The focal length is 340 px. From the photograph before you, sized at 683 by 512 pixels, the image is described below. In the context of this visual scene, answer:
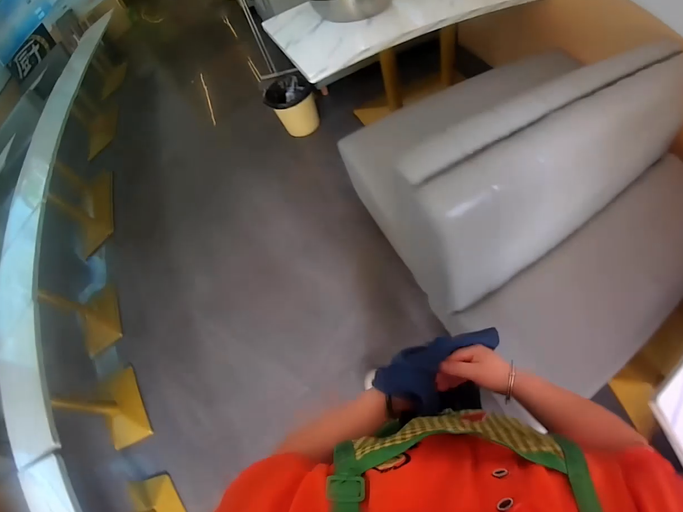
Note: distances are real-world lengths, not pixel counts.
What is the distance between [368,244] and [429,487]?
1.30 metres

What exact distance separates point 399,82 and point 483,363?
4.953 feet

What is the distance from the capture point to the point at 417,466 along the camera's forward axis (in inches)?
8.70

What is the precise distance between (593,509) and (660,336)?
1405 millimetres

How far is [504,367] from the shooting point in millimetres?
405

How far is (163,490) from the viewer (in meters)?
1.25

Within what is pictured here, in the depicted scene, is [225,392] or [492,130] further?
[225,392]

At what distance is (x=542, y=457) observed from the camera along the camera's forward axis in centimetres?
20.5

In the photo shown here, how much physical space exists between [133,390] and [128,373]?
0.285 feet

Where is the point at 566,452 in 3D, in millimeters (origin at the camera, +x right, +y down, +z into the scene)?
(177, 169, 205)

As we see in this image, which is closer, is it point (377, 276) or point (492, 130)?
point (492, 130)

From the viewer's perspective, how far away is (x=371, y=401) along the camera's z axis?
1.357ft

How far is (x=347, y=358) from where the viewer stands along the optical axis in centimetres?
128.9

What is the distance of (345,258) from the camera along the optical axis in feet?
4.78

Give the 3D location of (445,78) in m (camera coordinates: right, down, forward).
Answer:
(0.503, -0.911, 1.534)

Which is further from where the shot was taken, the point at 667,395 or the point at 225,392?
the point at 225,392

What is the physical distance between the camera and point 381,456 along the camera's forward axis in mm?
240

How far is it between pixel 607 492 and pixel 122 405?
1.83 metres

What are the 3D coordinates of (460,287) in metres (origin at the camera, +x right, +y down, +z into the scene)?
(0.283, 0.076, 0.790)

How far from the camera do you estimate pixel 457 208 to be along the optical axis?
576mm

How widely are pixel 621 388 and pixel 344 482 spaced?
1369mm
